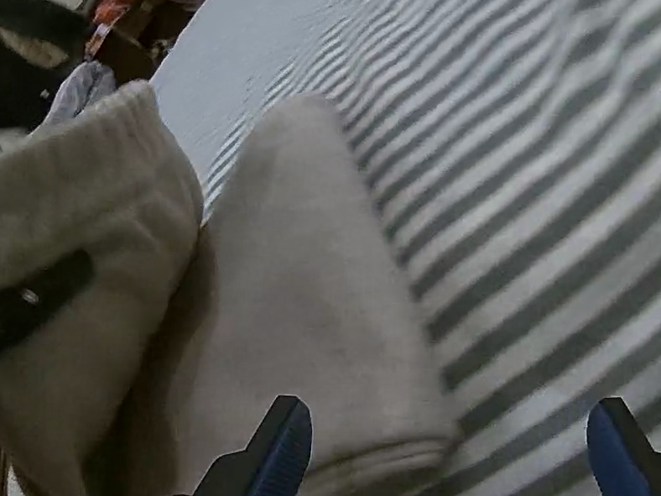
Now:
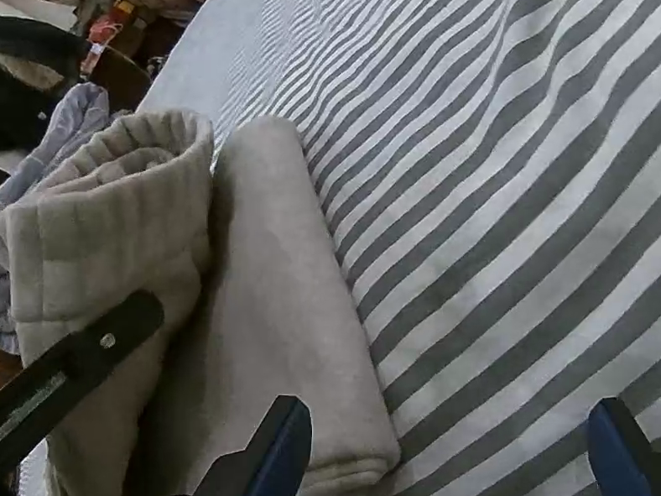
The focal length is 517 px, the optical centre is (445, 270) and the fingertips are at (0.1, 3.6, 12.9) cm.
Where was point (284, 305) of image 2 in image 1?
[323, 282]
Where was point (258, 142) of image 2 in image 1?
[302, 119]
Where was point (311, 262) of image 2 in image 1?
[356, 239]
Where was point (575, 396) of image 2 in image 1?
[643, 378]
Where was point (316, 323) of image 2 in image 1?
[361, 301]
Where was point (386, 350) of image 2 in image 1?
[445, 328]
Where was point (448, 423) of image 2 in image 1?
[506, 404]
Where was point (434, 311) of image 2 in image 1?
[500, 290]
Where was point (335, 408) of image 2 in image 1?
[381, 390]
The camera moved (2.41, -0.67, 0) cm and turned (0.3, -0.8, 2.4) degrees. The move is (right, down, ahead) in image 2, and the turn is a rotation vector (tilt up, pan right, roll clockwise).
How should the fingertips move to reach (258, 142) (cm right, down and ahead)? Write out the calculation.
In image 1: (302, 119)
Lens distortion: too large to triangulate
Estimated depth: about 25.3 cm
Right of the camera: about -9.8 cm
Down from the camera: about -6.7 cm
Offset = (right, down, depth) - fingertips = (-9.8, -6.7, 25.3) - (0.1, 3.6, 12.9) = (-9.9, -10.3, 12.4) cm
Would the fingertips close on that exact spot? no
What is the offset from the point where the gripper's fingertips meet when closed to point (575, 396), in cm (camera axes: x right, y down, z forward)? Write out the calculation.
In image 1: (643, 378)
Lens distortion: too large to triangulate
Estimated depth: about 13.3 cm
Right of the camera: about 3.5 cm
Down from the camera: about 3.4 cm
Offset = (right, down, depth) - fingertips = (3.5, 3.4, 13.3) - (0.1, 3.6, 12.9) = (3.4, -0.2, 0.4) cm
Would the fingertips close on that exact spot? maybe
